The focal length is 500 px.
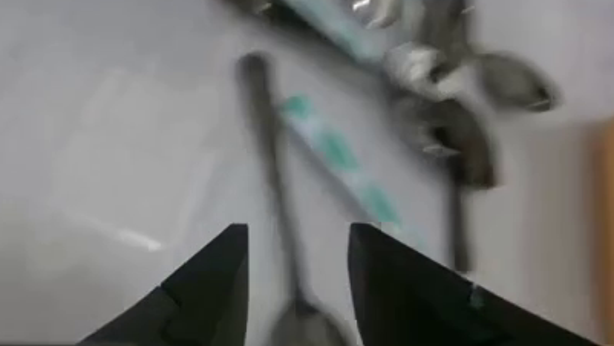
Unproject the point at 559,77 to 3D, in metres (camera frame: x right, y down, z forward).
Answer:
(0.180, -0.069, 0.374)

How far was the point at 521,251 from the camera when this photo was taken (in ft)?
1.01

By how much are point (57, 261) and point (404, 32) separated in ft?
0.74

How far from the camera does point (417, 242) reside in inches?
10.45

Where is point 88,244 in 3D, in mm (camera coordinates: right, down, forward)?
(-82, 27, 178)

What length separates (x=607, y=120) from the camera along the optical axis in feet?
1.28

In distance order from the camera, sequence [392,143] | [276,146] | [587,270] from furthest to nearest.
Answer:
[587,270]
[392,143]
[276,146]

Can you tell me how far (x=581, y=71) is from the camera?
0.39m

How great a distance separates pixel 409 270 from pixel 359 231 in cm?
2.1

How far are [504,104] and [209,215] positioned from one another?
0.717ft

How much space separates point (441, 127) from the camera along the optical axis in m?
0.27

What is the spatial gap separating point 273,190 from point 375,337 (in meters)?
0.14

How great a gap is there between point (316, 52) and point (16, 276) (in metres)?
0.17

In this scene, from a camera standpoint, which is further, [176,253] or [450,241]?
[450,241]

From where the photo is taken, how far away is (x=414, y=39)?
0.29m

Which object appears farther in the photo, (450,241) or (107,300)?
(450,241)

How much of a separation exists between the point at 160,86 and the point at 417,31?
0.531 feet

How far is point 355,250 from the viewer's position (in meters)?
0.10

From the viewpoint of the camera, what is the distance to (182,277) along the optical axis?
7.6cm

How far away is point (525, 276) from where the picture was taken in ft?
1.00

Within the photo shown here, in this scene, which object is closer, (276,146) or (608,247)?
(276,146)

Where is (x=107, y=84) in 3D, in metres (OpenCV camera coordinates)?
(-0.082, -0.036, 0.194)

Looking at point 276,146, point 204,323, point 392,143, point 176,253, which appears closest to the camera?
point 204,323
